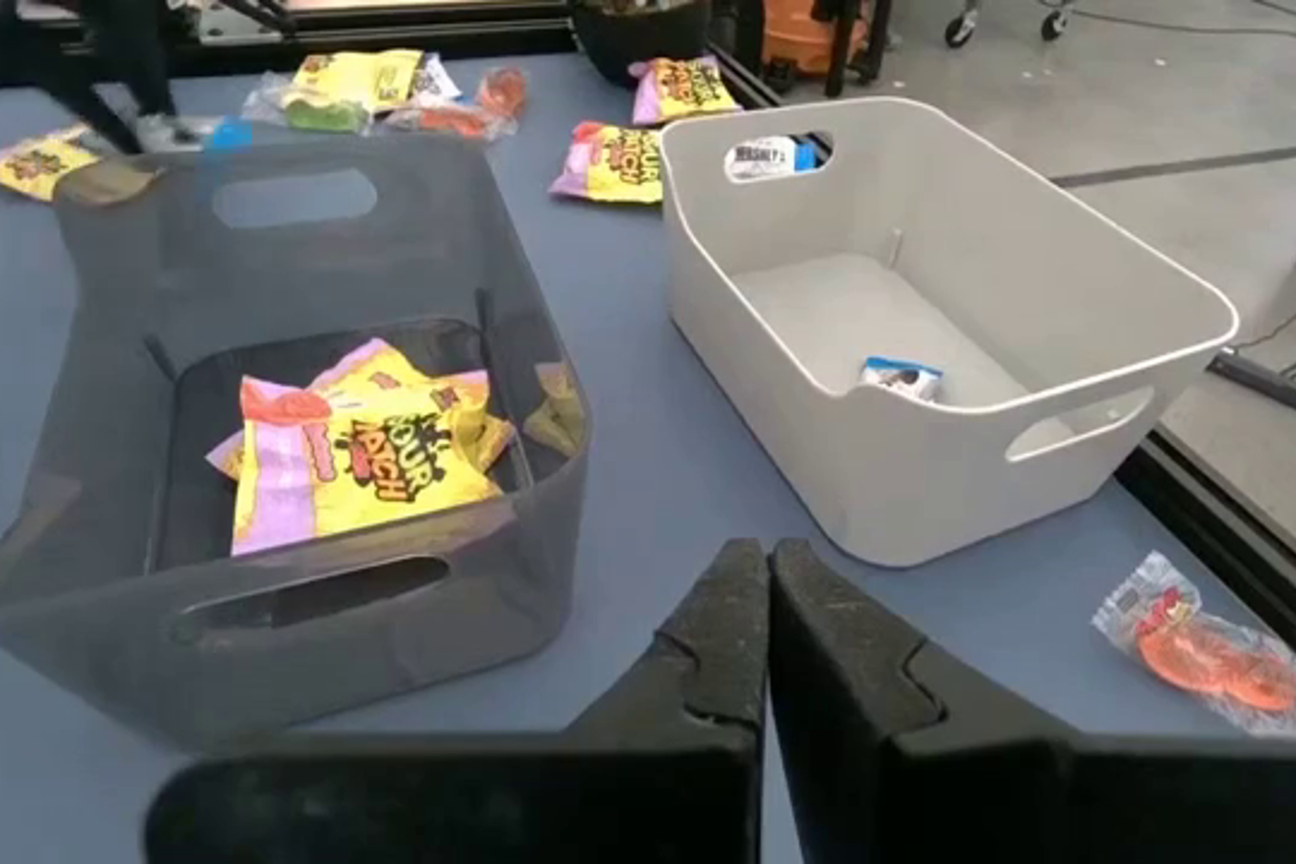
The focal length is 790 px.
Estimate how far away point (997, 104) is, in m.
2.739
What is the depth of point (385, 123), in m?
0.474
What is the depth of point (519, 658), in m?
0.230
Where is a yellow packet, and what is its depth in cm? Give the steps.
Position in the image: (366, 80)
Endpoints: (294, 81), (411, 81)
Size in pixels = 411 − 294 = 117 px
Actual size ≈ 7.3 cm
Distance = focal length × actual size ÷ size in pixels = 790 × 7.3 ÷ 117 = 49.3 cm
